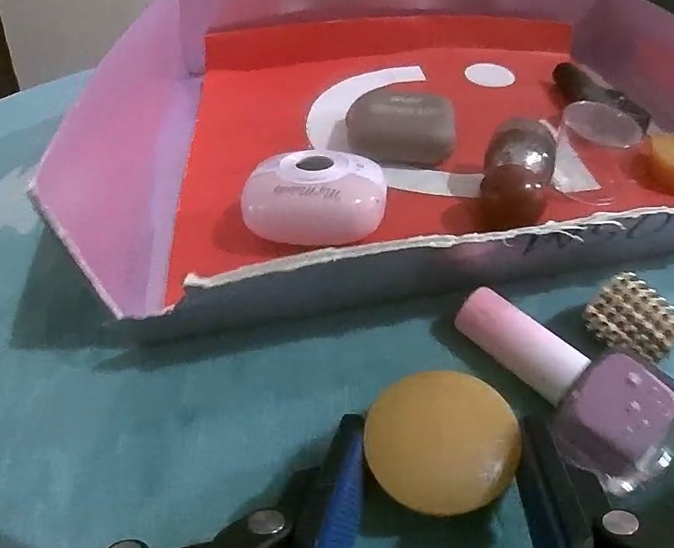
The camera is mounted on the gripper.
> Compared to pixel [299, 1], how much farther from the lens is pixel [143, 5]? Report lengths in inches.
29.1 inches.
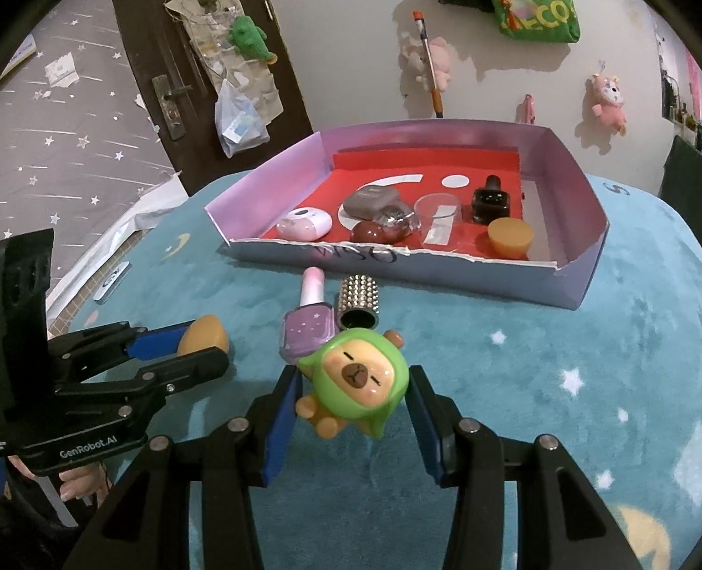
> Compared to pixel [200, 498], how much farther from the lens is pixel [544, 159]? Report lengths in inches.
5.2 inches.
